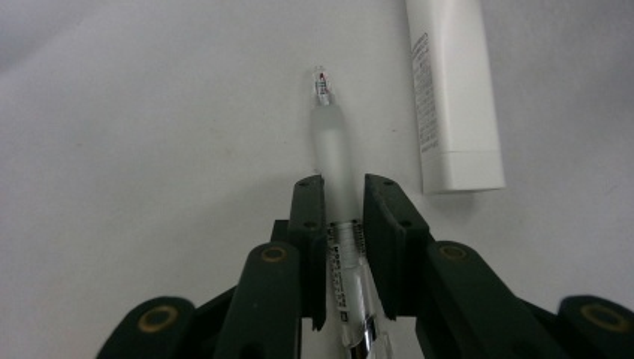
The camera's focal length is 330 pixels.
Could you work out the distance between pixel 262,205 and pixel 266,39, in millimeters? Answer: around 63mm
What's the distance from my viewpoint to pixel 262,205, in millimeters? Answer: around 112mm
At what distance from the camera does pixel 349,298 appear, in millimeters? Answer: around 89mm
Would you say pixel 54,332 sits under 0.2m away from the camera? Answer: yes
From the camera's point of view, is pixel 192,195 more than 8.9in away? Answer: no
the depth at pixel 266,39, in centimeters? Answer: around 12.3cm
